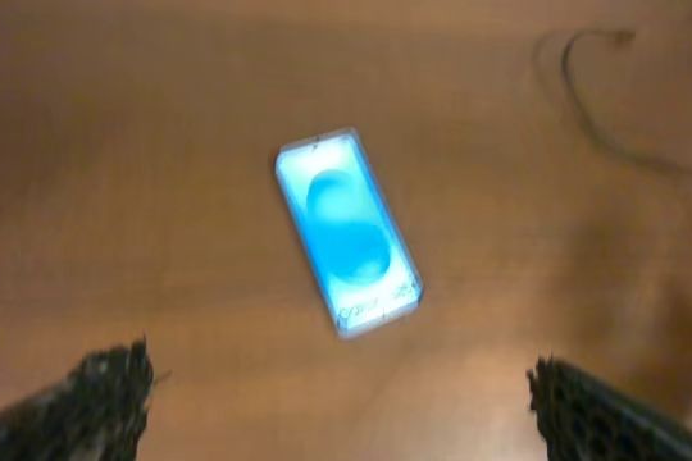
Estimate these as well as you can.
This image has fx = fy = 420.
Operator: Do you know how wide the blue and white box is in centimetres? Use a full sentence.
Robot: The span of the blue and white box from edge to edge is 7.7 centimetres.
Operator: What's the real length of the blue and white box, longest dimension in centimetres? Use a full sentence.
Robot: The longest visible dimension of the blue and white box is 16.9 centimetres.
